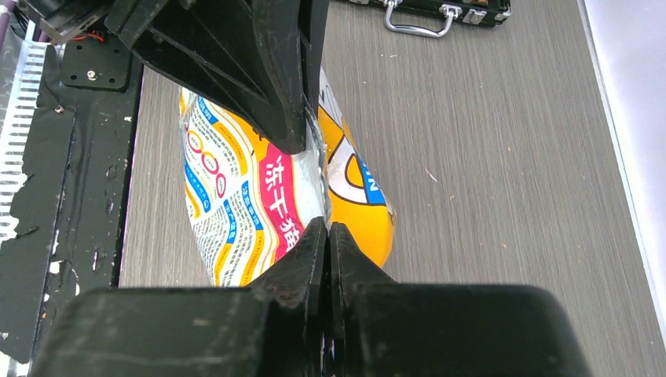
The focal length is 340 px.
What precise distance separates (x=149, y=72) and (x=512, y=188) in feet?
1.678

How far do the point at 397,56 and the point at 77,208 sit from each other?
1.481ft

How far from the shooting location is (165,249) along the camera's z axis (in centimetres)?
37.5

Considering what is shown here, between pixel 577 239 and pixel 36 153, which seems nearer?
pixel 36 153

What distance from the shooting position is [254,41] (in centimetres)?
11.4

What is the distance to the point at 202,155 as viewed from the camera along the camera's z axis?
0.217m

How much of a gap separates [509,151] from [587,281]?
21.1cm

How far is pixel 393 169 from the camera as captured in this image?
45.5 cm

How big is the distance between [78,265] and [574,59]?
2.546 ft

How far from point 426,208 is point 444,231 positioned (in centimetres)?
3.7

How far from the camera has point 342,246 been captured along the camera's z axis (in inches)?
4.34

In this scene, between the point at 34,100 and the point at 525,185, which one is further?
the point at 525,185

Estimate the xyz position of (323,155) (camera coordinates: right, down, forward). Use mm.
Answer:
(-5, -16, 157)

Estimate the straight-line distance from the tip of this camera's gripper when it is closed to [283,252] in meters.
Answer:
0.046

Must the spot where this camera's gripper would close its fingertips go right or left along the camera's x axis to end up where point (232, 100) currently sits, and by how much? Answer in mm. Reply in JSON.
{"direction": "left", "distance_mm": 42}

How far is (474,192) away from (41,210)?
519 mm

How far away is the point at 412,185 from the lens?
0.455 m

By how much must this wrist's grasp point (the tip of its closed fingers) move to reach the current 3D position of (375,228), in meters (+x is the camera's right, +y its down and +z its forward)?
(0.026, 0.004, 0.039)

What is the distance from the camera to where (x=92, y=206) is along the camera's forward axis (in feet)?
1.209

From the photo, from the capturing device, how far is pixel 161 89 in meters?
0.417

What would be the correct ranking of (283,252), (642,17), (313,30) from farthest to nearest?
(642,17)
(283,252)
(313,30)

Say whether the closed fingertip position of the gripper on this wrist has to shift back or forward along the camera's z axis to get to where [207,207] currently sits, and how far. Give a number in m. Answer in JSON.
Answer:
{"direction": "forward", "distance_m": 0.073}

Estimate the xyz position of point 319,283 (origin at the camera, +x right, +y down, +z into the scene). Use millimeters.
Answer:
(-4, 23, 83)

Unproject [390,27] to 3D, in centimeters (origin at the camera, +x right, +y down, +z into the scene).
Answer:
(8.3, -24.2, 50.6)

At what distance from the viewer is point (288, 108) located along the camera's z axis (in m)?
0.132

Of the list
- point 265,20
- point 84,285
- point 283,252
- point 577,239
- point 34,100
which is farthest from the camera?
point 577,239
